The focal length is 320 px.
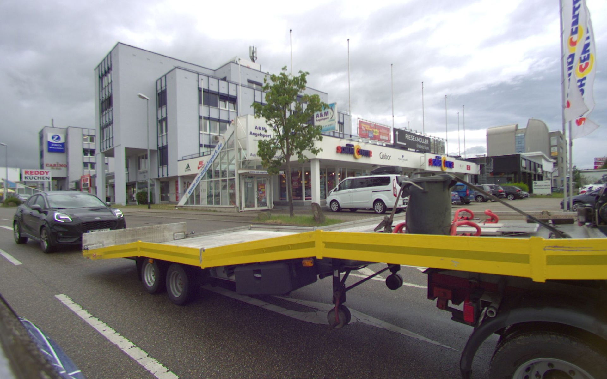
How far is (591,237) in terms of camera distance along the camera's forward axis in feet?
7.00

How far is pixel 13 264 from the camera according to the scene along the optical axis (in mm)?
6587

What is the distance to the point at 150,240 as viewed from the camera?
272 inches

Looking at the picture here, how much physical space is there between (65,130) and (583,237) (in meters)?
89.7

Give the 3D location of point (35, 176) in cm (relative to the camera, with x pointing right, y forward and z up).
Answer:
(-4297, 5141, 187)

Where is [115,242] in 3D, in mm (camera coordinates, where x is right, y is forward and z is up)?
(-3696, 6355, -1067)

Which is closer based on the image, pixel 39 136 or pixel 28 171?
pixel 28 171

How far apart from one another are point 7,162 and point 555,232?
63.3 meters

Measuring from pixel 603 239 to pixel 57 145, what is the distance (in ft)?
291

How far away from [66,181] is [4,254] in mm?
79057

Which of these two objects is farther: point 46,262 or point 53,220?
point 53,220

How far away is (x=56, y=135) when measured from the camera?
7008 cm

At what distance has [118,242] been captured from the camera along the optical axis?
6.40 metres

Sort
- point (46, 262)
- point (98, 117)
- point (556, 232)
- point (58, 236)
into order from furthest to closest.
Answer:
point (98, 117), point (58, 236), point (46, 262), point (556, 232)

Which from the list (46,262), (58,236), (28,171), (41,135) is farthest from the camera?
(41,135)

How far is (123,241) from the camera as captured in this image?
644 cm

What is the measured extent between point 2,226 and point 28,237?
8.35 m

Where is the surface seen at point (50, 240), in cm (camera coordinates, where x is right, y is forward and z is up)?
(-588, 746, -120)

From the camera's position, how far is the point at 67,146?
70236mm

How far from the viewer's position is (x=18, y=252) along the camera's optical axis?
7810mm

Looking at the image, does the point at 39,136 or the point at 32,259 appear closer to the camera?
the point at 32,259

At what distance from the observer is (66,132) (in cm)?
7179

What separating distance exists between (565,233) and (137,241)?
6.92 meters
